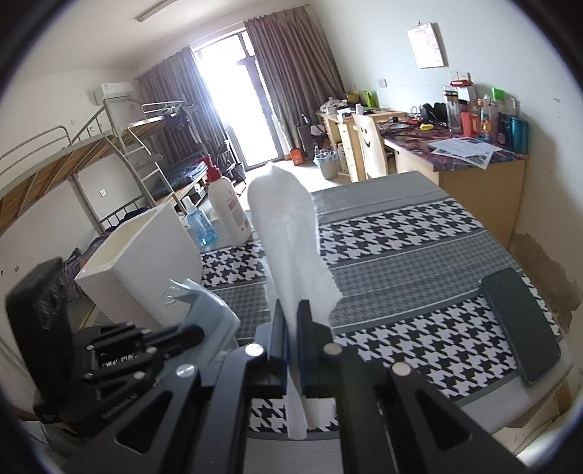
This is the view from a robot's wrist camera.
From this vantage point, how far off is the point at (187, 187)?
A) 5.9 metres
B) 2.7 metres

B

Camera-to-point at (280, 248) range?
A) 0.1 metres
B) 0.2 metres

A

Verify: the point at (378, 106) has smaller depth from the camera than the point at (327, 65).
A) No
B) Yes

B

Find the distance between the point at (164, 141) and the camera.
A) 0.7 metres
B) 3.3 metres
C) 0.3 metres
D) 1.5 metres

B

